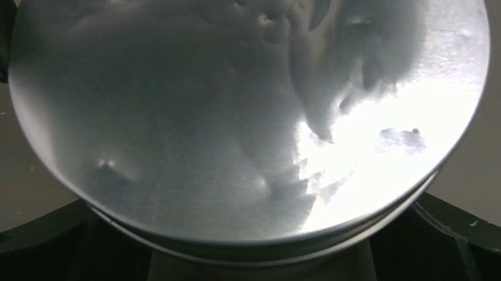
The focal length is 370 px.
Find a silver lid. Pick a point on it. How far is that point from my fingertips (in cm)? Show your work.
Where the fingertips would meet: pixel (261, 170), depth ≈ 14.9 cm
Silver lid: pixel (247, 69), depth ≈ 6.2 cm
Ahead = object depth - fingertip depth = 6.2 - 14.9 = -8.7 cm
Right of the fingertips ≈ -0.3 cm
Down from the fingertips ≈ -2.8 cm
Straight-line distance = √(ahead² + right² + down²) = √((-8.7)² + (-0.3)² + (-2.8)²) = 9.1 cm
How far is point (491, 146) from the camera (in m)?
0.16
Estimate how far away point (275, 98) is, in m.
0.06
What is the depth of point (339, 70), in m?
0.06
